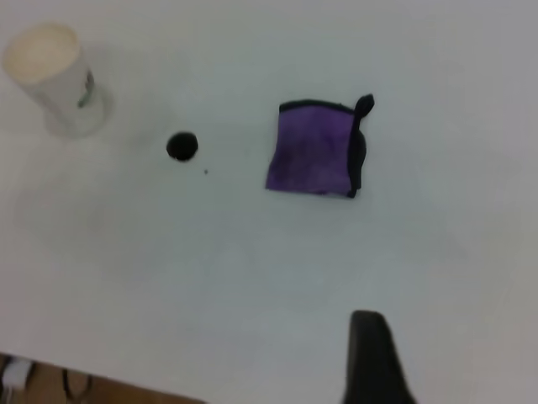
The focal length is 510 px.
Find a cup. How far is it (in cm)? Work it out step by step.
Position in the image: (44, 61)
Edge pixels: (30, 27), (73, 134)
Apparent size = √((73 − 30)² + (134 − 27)²) = 115 px
Actual size ≈ 12.7 cm
Distance from the camera = focal length × actual size ÷ apparent size = 510 × 12.7 ÷ 115 = 56.3 cm
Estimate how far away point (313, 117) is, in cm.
59.7
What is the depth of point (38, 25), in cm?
55.9
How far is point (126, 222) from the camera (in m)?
0.57
